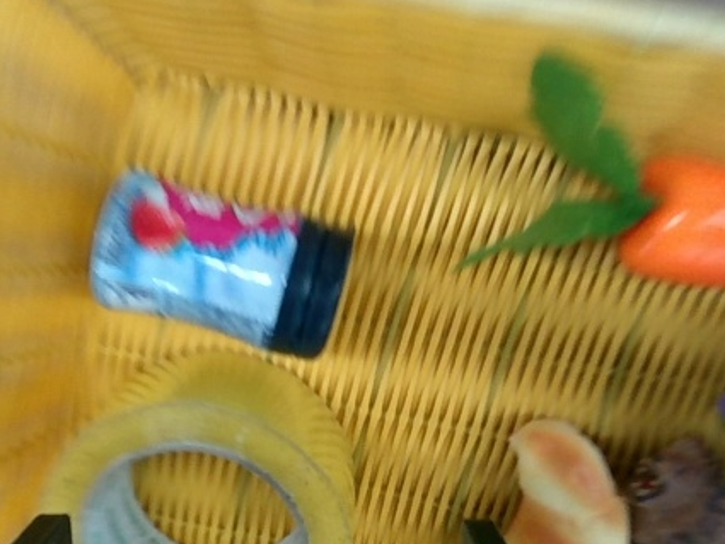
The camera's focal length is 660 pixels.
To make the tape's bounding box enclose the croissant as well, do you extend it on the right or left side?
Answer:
Right
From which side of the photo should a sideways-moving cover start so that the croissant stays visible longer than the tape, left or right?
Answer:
Left
